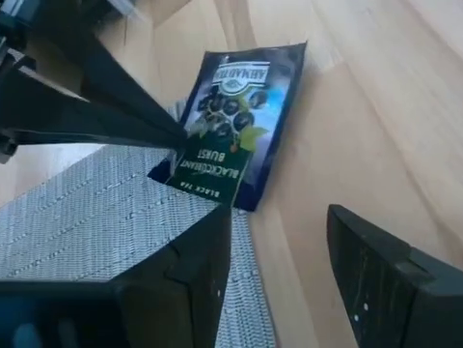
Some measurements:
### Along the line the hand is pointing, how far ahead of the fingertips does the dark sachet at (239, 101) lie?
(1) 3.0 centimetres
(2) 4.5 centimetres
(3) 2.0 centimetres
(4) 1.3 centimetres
(2) 4.5 centimetres

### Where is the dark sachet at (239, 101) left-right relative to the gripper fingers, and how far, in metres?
Left 0.016 metres.

